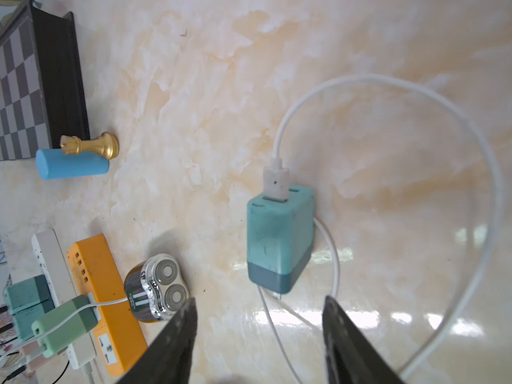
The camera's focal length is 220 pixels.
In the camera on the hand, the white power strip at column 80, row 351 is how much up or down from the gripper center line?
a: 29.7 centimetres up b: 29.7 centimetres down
b
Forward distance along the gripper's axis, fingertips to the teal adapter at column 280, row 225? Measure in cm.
2.4 centimetres
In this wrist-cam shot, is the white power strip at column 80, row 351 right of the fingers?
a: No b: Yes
a
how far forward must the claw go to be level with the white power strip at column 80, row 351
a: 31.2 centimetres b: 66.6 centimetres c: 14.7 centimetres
c
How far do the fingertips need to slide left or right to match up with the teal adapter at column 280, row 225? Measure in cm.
0.9 centimetres to the right
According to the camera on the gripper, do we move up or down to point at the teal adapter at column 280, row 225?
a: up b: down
a
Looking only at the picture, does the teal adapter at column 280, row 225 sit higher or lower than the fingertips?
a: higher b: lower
a
